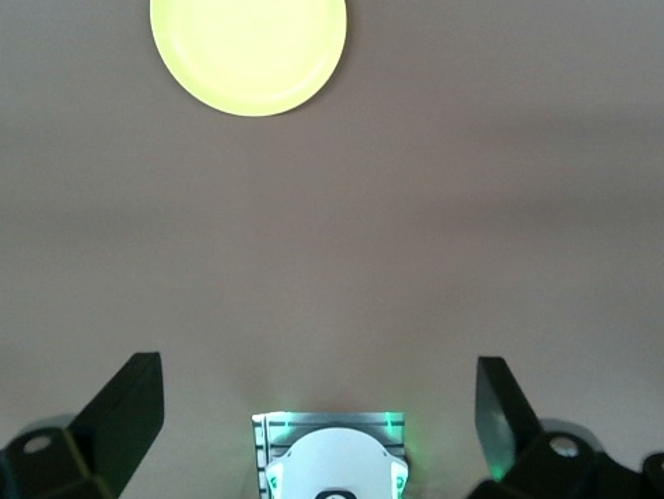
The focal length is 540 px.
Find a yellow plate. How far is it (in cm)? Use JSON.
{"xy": [250, 15], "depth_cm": 51.3}
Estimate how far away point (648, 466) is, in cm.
9.8
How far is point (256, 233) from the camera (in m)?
0.588
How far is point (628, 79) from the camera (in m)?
0.539
